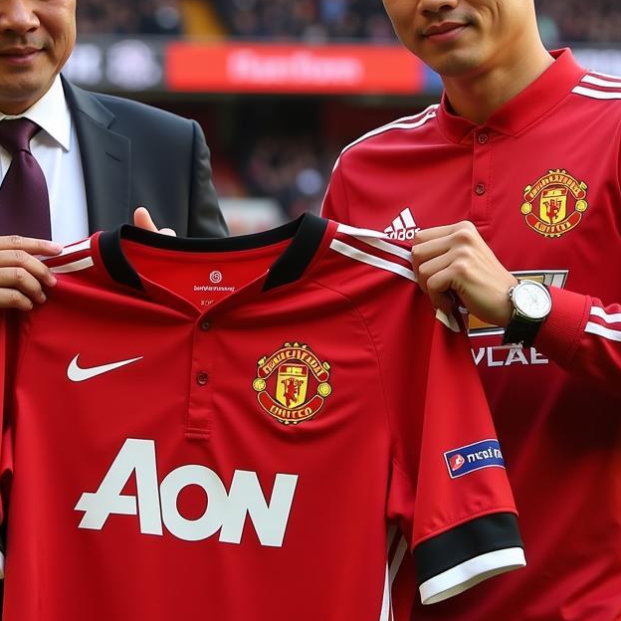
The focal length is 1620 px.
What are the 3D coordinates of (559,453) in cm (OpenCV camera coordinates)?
(46, 26, 301)

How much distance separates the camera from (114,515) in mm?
3083

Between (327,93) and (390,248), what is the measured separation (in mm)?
18664

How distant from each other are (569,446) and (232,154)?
20117 mm

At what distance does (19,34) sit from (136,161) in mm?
434

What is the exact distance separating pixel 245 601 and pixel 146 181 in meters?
0.98

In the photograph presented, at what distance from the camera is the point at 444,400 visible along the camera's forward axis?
9.57 ft

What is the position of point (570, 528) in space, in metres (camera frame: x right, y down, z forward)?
(0.47, 0.40, 2.98)

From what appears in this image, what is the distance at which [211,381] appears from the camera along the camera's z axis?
10.2 ft

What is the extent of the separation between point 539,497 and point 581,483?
8cm

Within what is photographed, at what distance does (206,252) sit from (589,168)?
0.75 metres

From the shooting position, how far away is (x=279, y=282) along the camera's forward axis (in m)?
3.10

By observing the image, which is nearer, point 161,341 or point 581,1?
point 161,341

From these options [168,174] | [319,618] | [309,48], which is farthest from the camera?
[309,48]

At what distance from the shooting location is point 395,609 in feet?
9.88

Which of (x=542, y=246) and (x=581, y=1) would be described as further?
(x=581, y=1)

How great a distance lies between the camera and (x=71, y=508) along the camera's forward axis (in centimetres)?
308

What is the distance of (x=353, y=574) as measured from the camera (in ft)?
9.80

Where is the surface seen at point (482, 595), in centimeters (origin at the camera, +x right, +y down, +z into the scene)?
(31, 52, 300)

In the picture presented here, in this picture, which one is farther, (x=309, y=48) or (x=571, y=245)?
(x=309, y=48)

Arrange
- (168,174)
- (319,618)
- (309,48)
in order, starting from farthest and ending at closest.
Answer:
(309,48) → (168,174) → (319,618)

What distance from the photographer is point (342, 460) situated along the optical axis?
9.94 ft

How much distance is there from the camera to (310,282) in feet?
10.2
